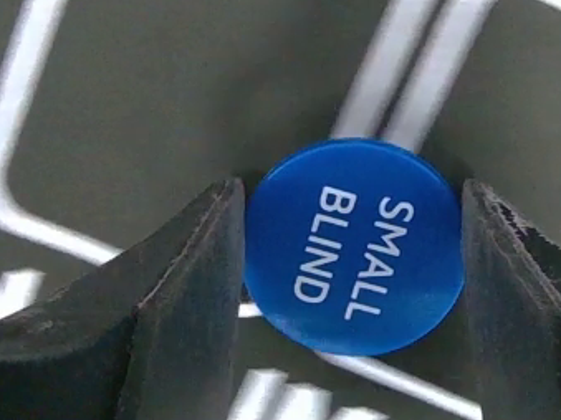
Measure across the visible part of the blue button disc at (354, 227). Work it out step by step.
Actual size ~ 4.6 cm
Endpoints: (354, 139), (354, 354)
Size in the image = 354 - 139 = 215 px
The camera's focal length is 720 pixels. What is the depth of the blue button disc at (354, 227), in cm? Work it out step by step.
Distance = focal length * actual size / size in the image = 720 * 4.6 / 215 = 15.4 cm
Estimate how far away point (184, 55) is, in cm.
14.8
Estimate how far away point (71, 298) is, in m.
0.086
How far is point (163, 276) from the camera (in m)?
0.093
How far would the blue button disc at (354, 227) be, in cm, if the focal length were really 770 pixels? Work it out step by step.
Distance = focal length * actual size / size in the image = 770 * 4.6 / 215 = 16.5 cm
